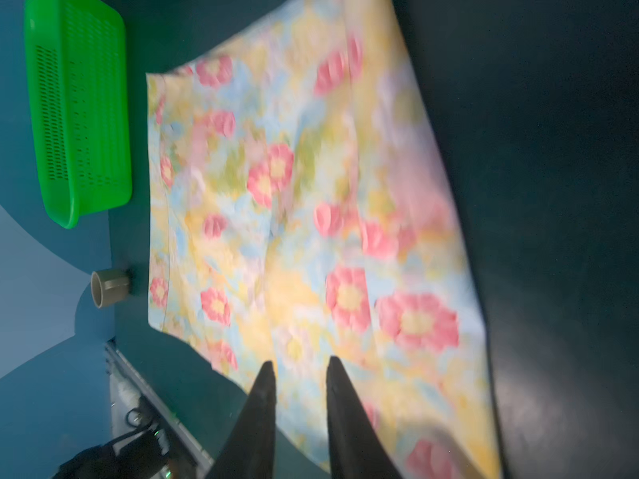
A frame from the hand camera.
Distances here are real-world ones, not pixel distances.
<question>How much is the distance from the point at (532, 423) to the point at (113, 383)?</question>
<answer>0.804 metres</answer>
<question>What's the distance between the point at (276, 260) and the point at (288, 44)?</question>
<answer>0.171 metres</answer>
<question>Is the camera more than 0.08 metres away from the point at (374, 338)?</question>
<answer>Yep</answer>
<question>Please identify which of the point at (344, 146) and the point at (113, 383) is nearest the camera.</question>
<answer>The point at (344, 146)</answer>
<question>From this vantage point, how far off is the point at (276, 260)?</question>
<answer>0.246 metres</answer>
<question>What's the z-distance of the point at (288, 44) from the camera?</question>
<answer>0.211 metres</answer>
